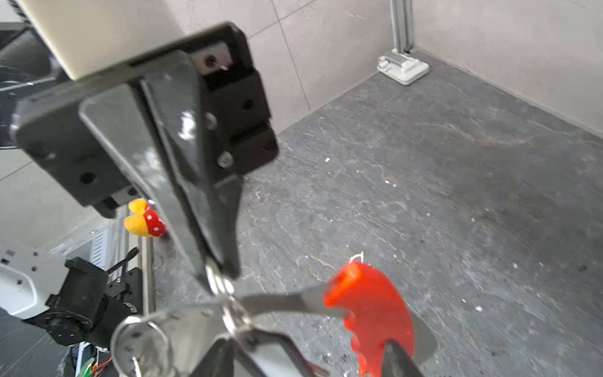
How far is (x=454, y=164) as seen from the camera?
19.02 inches

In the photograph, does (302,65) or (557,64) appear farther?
(302,65)

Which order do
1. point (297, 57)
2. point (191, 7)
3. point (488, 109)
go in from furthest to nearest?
point (297, 57), point (191, 7), point (488, 109)

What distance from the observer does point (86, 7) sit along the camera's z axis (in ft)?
0.372

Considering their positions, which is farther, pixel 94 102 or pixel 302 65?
pixel 302 65

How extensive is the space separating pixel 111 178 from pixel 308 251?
1.181 feet

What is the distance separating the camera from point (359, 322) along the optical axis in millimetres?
120

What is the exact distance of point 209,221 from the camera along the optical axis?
98mm

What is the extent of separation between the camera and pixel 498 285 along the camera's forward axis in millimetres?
362

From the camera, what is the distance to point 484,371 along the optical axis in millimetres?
319

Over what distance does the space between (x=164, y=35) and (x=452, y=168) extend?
18.08 inches

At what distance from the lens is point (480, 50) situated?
0.574 m

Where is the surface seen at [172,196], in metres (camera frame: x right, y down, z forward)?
(-0.042, 0.002, 0.100)

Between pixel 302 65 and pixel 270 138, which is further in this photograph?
pixel 302 65

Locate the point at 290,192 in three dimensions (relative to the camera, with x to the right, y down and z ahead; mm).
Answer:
(-21, 7, 567)

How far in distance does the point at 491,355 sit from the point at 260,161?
1.075 feet

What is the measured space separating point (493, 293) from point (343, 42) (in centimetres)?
58.2

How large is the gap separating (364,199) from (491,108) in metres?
0.277

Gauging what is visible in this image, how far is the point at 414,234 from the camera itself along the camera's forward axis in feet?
1.428

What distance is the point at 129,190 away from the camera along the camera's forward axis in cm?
16.4

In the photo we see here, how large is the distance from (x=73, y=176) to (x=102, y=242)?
24.81 inches

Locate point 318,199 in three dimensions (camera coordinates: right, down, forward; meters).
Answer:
(0.029, 0.017, 0.536)

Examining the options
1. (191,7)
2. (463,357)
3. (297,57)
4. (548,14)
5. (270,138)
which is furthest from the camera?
(297,57)
